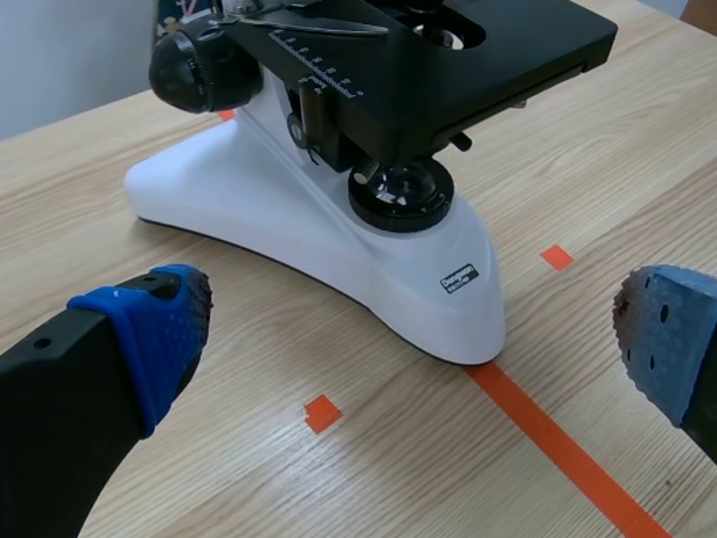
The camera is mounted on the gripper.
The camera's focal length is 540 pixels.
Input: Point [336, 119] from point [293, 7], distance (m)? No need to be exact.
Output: My estimate is 0.07 metres.
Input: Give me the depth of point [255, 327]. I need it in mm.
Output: Somewhere near 359 millimetres.
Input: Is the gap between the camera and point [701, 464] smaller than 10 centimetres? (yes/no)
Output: no
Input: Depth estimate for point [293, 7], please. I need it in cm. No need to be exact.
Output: Close to 25 centimetres.
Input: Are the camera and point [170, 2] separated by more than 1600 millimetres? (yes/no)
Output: no
